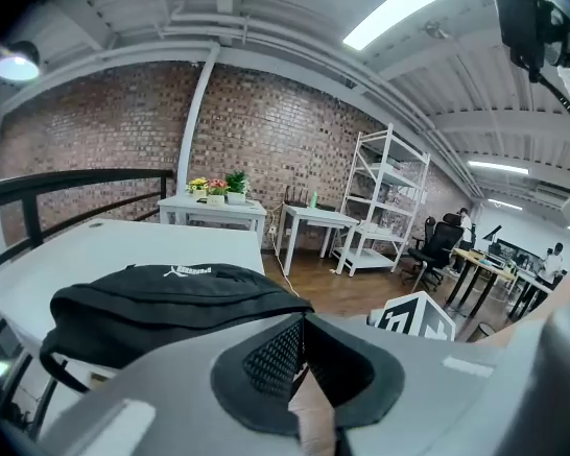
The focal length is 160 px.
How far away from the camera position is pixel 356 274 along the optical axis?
197.9 cm

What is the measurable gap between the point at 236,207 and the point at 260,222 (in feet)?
0.729

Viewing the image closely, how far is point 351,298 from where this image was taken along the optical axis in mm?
1488

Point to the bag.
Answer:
(167,296)

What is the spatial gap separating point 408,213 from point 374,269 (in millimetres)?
1033

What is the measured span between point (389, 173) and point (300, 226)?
4.536 feet

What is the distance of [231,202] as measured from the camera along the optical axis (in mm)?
1282

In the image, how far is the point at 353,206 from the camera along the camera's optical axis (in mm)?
2335

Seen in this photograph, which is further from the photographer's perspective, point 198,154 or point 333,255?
point 333,255

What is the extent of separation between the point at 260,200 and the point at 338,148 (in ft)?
4.330

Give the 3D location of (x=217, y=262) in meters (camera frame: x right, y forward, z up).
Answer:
(-0.181, 0.404, -0.090)

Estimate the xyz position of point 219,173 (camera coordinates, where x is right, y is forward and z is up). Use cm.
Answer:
(-78.2, 180.5, 64.7)

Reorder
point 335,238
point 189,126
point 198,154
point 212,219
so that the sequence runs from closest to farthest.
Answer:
point 212,219
point 189,126
point 198,154
point 335,238

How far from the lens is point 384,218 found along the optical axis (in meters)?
2.627

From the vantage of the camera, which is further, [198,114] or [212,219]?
[198,114]

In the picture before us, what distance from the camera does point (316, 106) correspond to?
179.9cm

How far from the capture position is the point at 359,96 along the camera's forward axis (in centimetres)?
183.2

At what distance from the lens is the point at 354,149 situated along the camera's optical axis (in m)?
2.091
